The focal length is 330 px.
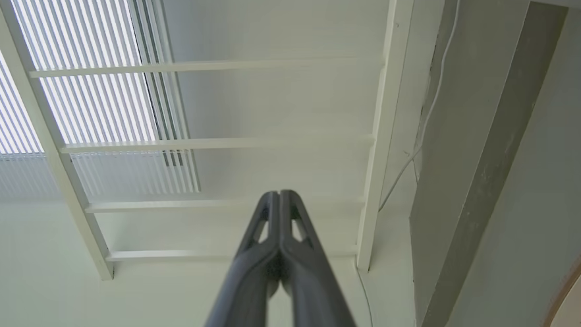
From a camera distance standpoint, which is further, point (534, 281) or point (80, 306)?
point (80, 306)

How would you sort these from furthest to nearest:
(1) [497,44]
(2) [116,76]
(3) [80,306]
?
1. (3) [80,306]
2. (2) [116,76]
3. (1) [497,44]

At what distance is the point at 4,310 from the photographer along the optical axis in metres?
0.961

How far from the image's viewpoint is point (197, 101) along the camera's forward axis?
0.870 meters

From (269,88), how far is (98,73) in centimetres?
41.5

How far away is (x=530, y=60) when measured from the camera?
1.984 ft

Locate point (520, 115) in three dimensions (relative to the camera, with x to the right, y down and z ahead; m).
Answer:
(0.445, -0.093, 0.648)

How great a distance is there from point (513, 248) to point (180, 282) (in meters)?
0.908

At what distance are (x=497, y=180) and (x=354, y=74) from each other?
0.413m

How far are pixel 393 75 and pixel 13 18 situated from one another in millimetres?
837

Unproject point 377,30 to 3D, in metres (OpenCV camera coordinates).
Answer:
(0.211, -0.322, 0.808)

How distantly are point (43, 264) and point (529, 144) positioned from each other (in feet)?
4.588

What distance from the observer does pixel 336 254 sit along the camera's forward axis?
1.054 m

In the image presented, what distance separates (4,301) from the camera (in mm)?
970

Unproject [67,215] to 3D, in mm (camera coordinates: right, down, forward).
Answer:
(-787, 185, 1072)

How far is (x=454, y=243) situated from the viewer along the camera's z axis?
2.808 feet

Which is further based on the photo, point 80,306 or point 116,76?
point 80,306

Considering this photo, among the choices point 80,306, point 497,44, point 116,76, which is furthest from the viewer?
point 80,306

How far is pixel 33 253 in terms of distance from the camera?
1025mm

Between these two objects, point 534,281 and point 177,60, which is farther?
point 177,60

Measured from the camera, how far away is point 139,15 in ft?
2.314

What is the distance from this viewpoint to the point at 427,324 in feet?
3.352

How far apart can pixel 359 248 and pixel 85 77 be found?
2.952 ft
